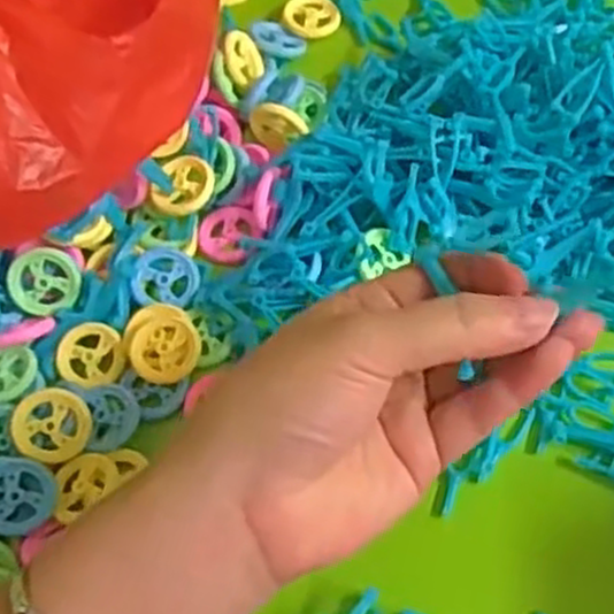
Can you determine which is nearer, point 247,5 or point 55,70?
point 55,70

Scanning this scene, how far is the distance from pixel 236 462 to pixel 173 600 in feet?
0.147

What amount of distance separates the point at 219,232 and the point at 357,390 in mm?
187

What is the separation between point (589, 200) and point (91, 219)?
0.220 metres

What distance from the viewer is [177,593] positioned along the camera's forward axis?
0.840 ft

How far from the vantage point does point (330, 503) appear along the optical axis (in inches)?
10.39

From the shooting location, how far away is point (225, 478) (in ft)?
0.823

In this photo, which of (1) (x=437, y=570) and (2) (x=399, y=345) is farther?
(1) (x=437, y=570)

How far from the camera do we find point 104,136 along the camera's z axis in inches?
13.86

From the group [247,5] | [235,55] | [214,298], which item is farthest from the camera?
[247,5]

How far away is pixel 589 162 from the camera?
378 millimetres

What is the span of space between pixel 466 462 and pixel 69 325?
182 millimetres

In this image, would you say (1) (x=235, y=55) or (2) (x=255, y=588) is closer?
(2) (x=255, y=588)

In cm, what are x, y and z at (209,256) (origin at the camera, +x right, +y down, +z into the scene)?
(-4.4, -2.2, 41.9)

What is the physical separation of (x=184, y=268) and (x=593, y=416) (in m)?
0.191

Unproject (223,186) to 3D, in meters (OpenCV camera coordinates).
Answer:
(-0.037, -0.055, 0.423)

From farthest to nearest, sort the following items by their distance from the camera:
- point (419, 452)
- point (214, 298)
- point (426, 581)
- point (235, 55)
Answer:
point (235, 55) → point (214, 298) → point (426, 581) → point (419, 452)

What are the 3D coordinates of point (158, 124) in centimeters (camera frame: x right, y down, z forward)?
(-6.0, -7.4, 37.9)

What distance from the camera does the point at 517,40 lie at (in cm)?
42.5

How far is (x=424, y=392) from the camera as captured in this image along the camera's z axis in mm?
294

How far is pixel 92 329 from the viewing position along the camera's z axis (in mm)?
401

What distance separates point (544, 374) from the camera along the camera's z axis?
0.267 m

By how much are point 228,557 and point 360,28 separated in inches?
12.17
